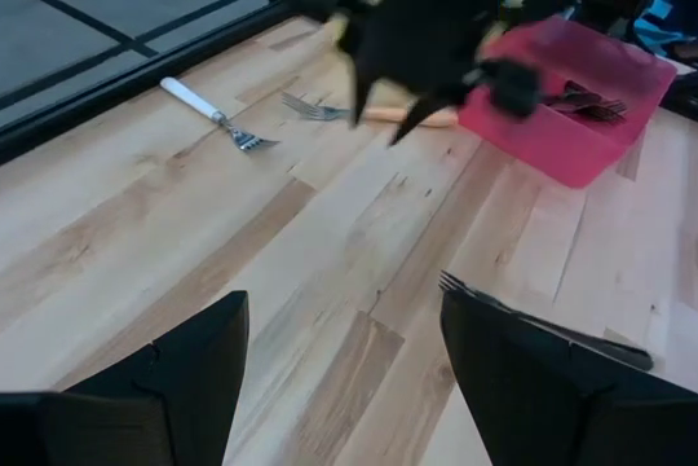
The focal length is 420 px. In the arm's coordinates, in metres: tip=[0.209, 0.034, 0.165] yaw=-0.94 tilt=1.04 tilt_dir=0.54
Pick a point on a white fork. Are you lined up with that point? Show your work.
White fork: pixel (211, 110)
Spot straight below the gripper: (279, 458)
Error right in the image: about -0.087 m
Error up in the image: about 0.321 m
Image right, in the arm's axes = (cos(yaw), sin(yaw)) = (cos(-0.94), sin(-0.94)) = (0.590, -0.808)
Image up, in the arm's axes = (-sin(yaw), cos(yaw)) = (0.808, 0.590)
Move = error right * image right + error up * image up = -0.087 * (0.590, -0.808) + 0.321 * (0.808, 0.590) = (0.208, 0.260) m
Goal = tip + move = (0.209, 0.034) + (0.208, 0.260) = (0.417, 0.294) m
Distance to move = sqrt(0.208^2 + 0.260^2) = 0.333 m
Lined up (within 0.02 m)? 0.333 >= 0.02, so no
